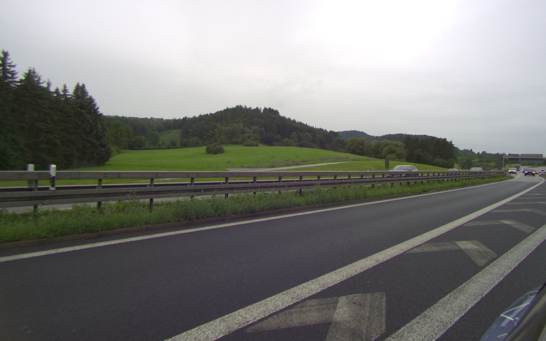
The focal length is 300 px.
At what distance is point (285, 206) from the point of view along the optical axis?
10.7m

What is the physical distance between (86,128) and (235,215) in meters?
61.5

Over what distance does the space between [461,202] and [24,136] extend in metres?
55.8

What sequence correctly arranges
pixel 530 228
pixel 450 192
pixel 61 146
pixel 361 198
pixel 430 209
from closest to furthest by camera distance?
1. pixel 530 228
2. pixel 430 209
3. pixel 361 198
4. pixel 450 192
5. pixel 61 146

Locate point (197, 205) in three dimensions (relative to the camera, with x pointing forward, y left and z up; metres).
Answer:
(8.25, 2.06, -0.92)

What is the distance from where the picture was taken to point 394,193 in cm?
1686

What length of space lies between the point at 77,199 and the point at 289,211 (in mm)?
6300

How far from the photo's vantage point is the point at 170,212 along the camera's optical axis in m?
7.80

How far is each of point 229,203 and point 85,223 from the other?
3818 mm

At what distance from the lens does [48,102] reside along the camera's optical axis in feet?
154

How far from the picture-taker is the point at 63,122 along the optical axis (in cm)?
5399

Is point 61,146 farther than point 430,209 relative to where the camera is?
Yes

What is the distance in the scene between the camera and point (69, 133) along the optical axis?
53995 mm

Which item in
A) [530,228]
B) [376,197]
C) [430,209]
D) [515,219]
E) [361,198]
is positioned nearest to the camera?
[530,228]

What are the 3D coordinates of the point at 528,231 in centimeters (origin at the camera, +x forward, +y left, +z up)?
(730, -612, -140)

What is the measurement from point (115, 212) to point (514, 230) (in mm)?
9568

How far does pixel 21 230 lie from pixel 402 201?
13.0m

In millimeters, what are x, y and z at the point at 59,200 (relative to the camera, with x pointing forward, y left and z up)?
(6831, 4887, -663)

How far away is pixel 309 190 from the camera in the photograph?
42.9ft

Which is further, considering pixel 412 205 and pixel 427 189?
pixel 427 189

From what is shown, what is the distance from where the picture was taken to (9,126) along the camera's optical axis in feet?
137

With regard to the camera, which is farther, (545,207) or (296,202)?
(545,207)

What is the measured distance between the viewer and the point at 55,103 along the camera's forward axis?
2035 inches
